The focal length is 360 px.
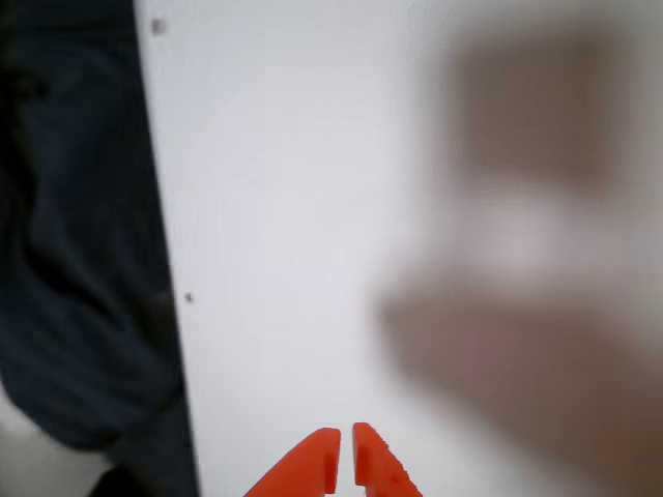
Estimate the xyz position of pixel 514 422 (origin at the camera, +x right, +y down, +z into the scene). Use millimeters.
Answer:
(57, 52, 111)

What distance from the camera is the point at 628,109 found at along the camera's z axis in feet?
0.244

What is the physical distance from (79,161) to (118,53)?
0.090m

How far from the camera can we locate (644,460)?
9.2 cm

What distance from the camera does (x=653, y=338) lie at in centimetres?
8.3

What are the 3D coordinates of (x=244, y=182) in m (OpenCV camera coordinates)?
(-0.036, -0.030, 0.155)

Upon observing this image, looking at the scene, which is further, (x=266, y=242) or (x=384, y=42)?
(x=266, y=242)

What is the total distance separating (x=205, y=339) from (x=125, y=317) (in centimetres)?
14.6

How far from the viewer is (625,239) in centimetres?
8.1

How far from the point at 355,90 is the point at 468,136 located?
0.123 ft

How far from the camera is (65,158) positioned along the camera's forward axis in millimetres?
276

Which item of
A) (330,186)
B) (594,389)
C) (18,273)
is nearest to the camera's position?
(594,389)

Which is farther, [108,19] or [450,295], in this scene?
[108,19]

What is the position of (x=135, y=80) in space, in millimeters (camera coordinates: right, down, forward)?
(-131, -117, 243)

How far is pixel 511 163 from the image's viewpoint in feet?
0.298

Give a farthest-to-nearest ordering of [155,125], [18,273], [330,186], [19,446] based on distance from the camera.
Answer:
[19,446]
[18,273]
[155,125]
[330,186]

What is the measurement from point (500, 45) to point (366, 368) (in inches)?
4.46

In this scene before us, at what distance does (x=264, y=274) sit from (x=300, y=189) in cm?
4.8

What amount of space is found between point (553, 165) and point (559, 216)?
13 millimetres

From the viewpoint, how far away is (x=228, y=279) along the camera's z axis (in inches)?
7.25

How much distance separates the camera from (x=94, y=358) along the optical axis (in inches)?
13.53

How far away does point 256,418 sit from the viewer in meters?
0.206

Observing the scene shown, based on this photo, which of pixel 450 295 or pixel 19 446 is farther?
pixel 19 446
